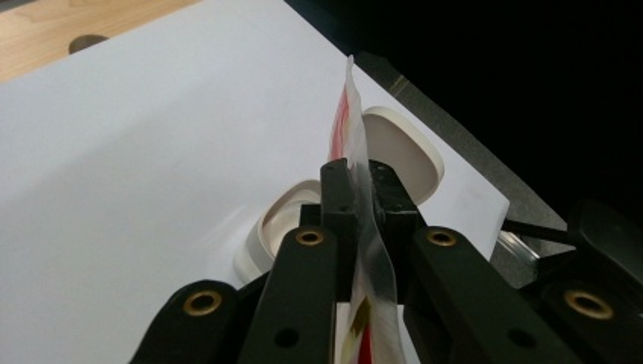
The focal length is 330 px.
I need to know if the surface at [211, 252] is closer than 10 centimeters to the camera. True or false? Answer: false
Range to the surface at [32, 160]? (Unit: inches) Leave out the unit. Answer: 10.9
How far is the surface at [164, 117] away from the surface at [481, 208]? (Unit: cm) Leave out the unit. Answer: 41.2
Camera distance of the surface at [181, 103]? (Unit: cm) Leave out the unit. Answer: 35.0
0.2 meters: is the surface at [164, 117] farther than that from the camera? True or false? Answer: true
